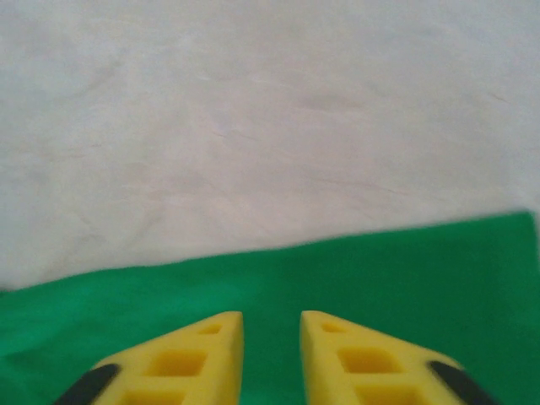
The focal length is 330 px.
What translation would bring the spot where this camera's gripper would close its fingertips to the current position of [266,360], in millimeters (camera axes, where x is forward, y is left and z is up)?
(88, 1, -51)

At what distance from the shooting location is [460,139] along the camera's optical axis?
0.174 metres

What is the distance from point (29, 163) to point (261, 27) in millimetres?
220

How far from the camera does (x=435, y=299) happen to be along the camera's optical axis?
0.163 meters

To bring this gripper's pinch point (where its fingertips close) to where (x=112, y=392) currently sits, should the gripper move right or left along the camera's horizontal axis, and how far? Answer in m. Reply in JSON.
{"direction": "left", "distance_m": 0.027}

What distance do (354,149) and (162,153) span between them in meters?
0.131

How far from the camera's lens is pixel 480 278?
159mm

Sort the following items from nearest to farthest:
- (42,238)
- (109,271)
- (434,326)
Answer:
1. (434,326)
2. (109,271)
3. (42,238)

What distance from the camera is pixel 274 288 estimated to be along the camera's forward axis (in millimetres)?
189

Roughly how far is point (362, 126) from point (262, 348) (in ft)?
0.453

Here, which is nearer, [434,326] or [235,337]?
[235,337]

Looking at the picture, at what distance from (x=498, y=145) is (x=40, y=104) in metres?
0.337

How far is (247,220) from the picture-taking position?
20.5 cm

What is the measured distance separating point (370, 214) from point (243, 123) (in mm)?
99

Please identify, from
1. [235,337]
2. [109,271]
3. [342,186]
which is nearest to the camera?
[235,337]

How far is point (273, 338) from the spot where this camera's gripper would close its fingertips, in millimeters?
99

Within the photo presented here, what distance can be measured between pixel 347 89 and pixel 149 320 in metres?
0.187

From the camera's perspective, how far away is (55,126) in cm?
27.2

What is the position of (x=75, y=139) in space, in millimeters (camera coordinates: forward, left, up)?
(262, 152, 51)

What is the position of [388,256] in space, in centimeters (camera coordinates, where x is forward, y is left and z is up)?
(17.4, -6.4, -2.8)

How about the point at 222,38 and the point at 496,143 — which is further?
the point at 222,38

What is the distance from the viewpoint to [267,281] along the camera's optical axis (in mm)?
191

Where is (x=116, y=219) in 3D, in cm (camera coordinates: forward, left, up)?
(23.7, 10.7, -1.2)

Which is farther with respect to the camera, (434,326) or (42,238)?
(42,238)

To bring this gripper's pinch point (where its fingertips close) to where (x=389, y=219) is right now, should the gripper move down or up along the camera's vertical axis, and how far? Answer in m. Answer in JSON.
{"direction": "up", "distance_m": 0.026}

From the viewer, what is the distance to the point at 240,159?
21.4 centimetres

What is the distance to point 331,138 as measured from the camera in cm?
19.7
